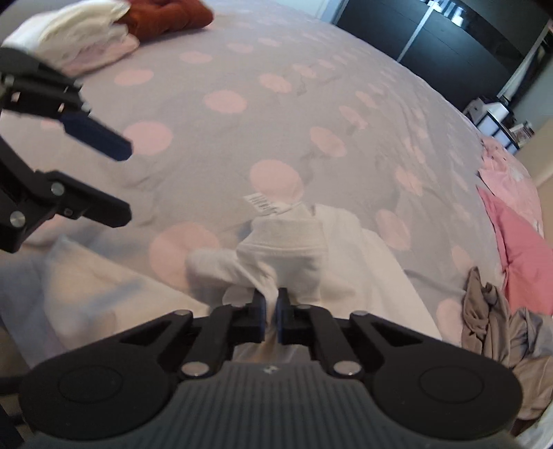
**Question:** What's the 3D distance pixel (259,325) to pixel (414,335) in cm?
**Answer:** 5.6

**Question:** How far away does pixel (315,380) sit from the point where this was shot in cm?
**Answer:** 5.1

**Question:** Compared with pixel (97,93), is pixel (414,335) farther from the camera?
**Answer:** no

